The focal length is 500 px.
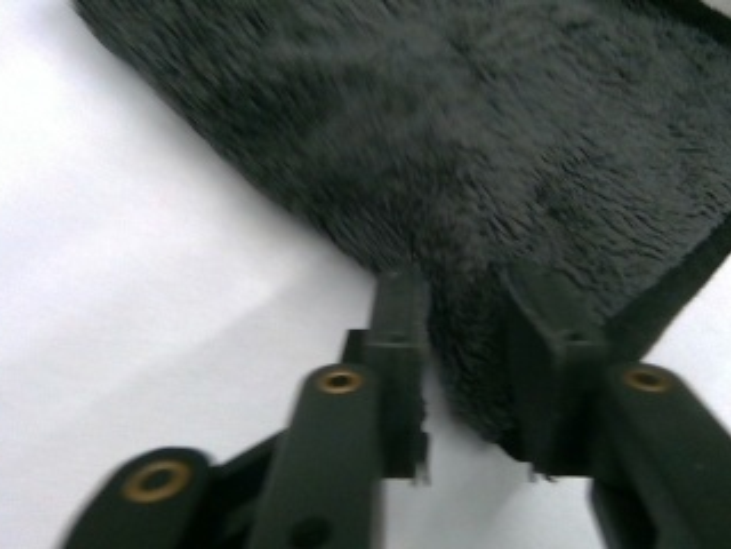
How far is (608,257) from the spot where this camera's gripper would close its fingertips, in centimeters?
4.0

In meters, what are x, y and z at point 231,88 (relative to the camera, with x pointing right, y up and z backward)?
(-0.031, 0.044, -0.120)

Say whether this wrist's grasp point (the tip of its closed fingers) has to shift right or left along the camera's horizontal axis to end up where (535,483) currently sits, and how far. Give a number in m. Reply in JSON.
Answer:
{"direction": "right", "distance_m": 0.020}

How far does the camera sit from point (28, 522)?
10.8 centimetres

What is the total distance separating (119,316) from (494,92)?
0.378ft

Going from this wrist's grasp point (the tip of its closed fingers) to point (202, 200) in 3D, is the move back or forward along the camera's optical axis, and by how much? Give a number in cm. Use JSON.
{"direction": "forward", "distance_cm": 2.7}

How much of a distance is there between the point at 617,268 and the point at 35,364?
0.449 feet

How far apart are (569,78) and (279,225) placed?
0.330ft

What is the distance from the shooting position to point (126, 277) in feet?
0.425

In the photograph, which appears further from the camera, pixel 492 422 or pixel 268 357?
pixel 268 357

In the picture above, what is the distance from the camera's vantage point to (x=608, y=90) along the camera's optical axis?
15.2 centimetres

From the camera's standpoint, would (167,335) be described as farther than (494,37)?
No

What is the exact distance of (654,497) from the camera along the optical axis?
2.00 inches

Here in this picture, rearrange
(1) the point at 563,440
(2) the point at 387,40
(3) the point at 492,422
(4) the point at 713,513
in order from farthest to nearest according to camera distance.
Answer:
1. (2) the point at 387,40
2. (3) the point at 492,422
3. (1) the point at 563,440
4. (4) the point at 713,513

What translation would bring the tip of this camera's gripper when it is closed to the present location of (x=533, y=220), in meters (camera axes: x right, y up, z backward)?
(0.020, 0.020, -0.004)

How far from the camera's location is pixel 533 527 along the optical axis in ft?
0.362

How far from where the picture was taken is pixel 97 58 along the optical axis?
0.156 m

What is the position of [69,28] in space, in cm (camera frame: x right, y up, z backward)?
(-9.0, 7.5, -16.0)

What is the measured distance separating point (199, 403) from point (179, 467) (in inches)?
2.35

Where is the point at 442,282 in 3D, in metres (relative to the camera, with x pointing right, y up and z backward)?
(0.016, -0.002, -0.104)

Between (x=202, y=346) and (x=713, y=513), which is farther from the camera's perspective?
(x=202, y=346)

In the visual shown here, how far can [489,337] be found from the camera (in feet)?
0.323

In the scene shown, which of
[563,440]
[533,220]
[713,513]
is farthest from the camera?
[533,220]

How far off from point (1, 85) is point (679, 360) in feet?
0.671

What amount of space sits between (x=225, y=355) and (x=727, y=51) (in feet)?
0.646

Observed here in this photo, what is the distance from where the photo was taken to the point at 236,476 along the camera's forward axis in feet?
0.209

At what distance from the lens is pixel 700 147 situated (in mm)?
145
